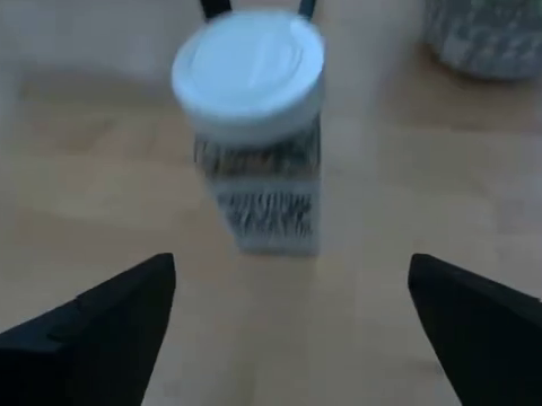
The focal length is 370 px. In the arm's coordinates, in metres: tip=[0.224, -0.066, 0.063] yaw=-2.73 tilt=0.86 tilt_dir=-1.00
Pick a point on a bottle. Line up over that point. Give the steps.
Bottle: at (252, 125)
Going straight down, the gripper lands at: (306, 316)
Error right in the image ≈ -0.007 m
Error up in the image ≈ 0.031 m
Image right, in the arm's axes = (cos(yaw), sin(yaw)) = (cos(-2.73), sin(-2.73)) = (-0.916, -0.400)
Image up, in the arm's axes = (-sin(yaw), cos(yaw)) = (0.400, -0.916)
Move = error right · image right + error up · image up = -0.007 · (-0.916, -0.400) + 0.031 · (0.400, -0.916) = (0.019, -0.026) m
Goal = tip + move = (0.224, -0.066) + (0.019, -0.026) = (0.243, -0.092) m
Length of the move = √(0.019² + (-0.026)²) = 0.032 m
Lined up already (within 0.02 m)? 0.032 ≥ 0.02, so no
